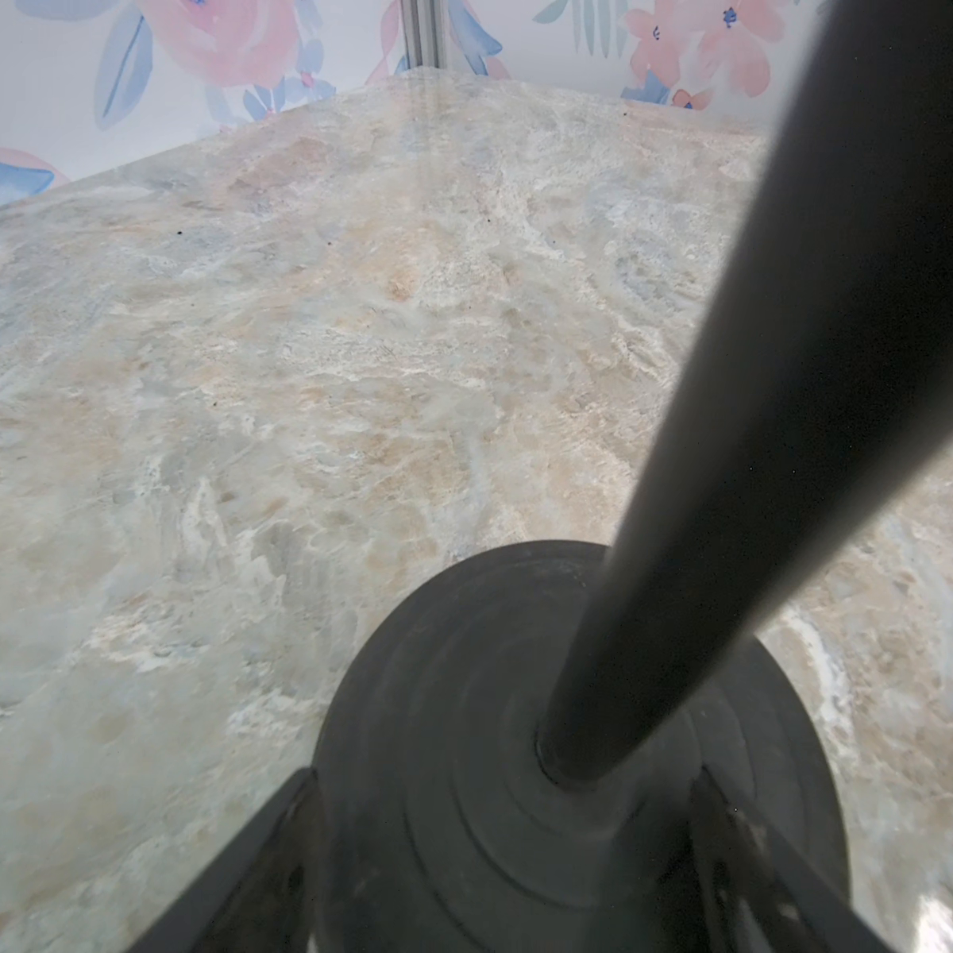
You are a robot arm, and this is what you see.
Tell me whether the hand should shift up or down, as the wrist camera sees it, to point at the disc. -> That's a move down.
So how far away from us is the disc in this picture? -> Somewhere near 4 inches.
